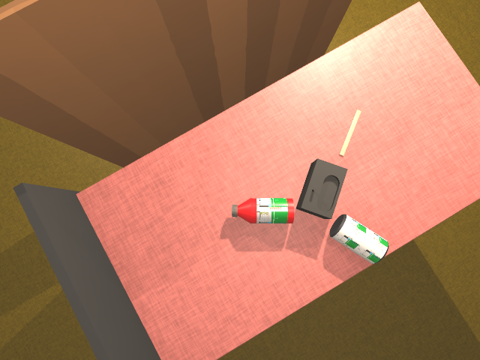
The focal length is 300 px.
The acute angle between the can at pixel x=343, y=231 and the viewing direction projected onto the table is 54 degrees.
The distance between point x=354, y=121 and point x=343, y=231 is 29.5 centimetres.
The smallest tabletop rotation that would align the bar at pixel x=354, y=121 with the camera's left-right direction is 67 degrees.
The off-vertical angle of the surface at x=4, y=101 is 0 degrees.
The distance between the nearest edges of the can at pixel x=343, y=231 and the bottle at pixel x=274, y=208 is 9.4 centimetres.
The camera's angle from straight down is 7 degrees.
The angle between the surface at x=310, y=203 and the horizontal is 0 degrees.
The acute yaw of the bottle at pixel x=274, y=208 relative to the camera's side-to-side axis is 0 degrees.
